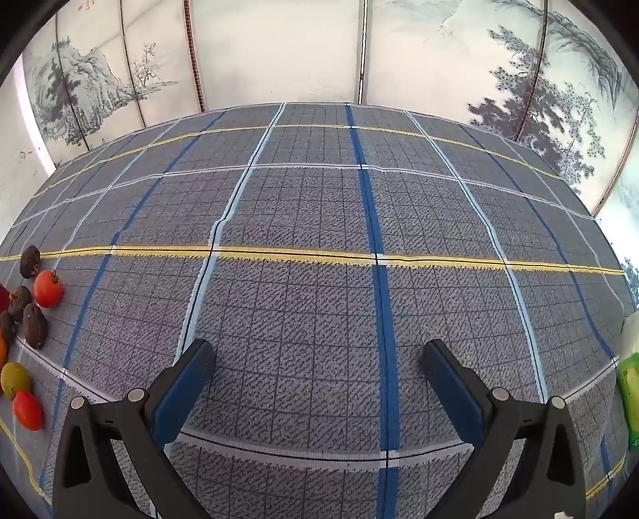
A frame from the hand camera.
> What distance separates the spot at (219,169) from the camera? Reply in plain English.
The spot at (219,169) sits 21.1cm from the camera.
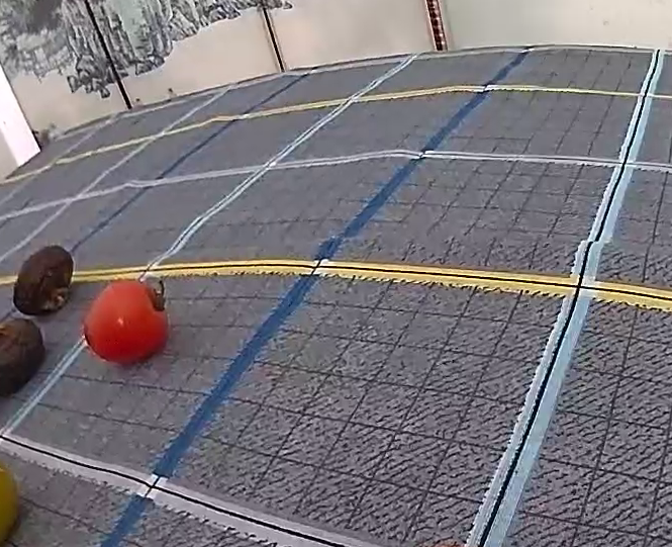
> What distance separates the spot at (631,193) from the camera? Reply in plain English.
The spot at (631,193) sits 24.2cm from the camera.
